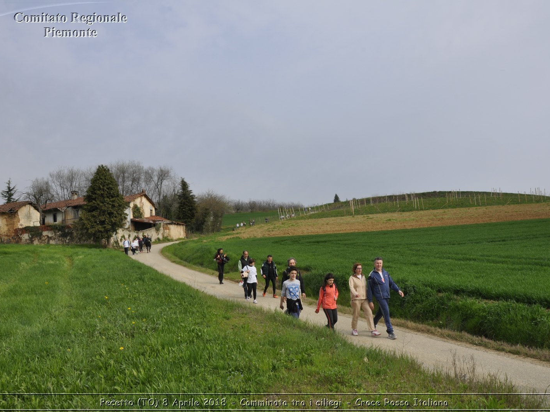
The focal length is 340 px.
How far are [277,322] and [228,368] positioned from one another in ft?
9.96

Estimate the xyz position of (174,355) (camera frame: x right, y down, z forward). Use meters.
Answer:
(-1.49, 2.22, 5.09)

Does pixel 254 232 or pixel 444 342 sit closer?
pixel 444 342

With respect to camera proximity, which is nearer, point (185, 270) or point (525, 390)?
point (525, 390)

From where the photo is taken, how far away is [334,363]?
16.4 ft

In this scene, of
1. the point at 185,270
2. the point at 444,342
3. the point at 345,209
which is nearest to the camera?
the point at 444,342

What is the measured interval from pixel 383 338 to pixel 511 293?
3.74 meters

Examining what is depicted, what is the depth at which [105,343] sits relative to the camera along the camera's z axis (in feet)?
18.9

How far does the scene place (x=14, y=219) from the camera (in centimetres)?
4192

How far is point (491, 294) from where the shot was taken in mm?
9166

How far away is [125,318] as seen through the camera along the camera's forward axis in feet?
24.1

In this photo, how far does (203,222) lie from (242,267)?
5382 cm

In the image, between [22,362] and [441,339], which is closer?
[22,362]

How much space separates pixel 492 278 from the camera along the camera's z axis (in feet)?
35.0

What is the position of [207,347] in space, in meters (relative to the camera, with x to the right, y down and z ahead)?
(-1.05, 2.21, 5.36)

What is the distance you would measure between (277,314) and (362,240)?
22207mm

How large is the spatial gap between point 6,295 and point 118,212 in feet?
105

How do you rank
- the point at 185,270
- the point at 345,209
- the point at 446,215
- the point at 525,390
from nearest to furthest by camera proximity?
the point at 525,390
the point at 185,270
the point at 446,215
the point at 345,209

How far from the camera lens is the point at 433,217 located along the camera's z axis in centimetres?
4726

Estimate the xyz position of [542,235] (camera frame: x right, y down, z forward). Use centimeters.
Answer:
(1708, 187, 2201)

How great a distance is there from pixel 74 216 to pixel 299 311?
51.3 metres

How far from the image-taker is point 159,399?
13.0 feet

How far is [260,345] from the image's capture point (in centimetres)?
567
